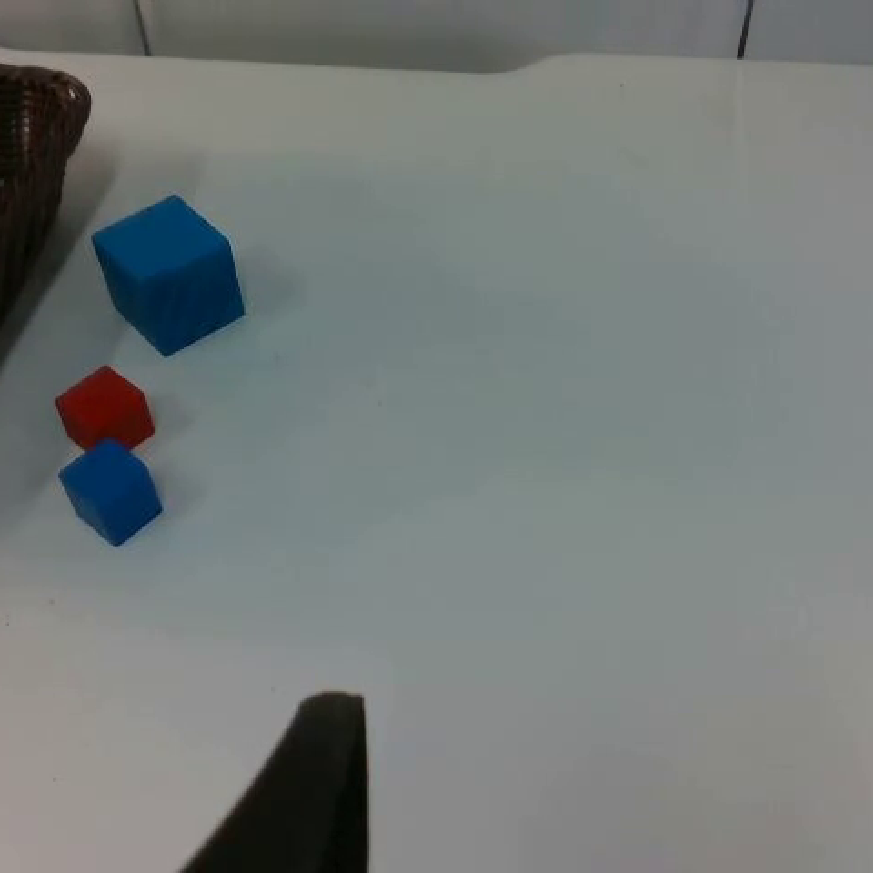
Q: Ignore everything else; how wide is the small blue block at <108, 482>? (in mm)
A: 38 mm
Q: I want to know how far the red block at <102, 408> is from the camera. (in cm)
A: 50.8 cm
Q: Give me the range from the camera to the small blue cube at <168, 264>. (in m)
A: 0.531 m
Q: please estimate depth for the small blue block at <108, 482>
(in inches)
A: 18.7 in
